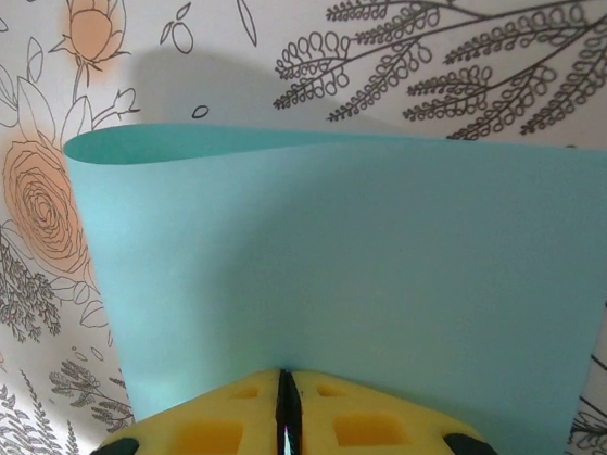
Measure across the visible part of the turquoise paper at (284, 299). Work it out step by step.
Physical size ≈ 9.8 cm
Edges: (99, 287), (598, 320)
Size in the image = √((598 − 99)² + (320 − 287)²) = 500 px
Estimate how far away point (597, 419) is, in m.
0.063
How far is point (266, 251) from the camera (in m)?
0.080
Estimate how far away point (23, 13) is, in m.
0.097
